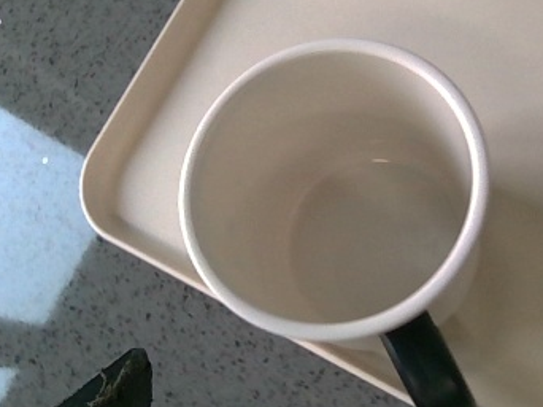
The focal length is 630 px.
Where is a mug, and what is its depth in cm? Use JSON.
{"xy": [335, 188], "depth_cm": 28.1}
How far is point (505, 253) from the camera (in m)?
0.260
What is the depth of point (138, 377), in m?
0.093
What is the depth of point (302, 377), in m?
0.264
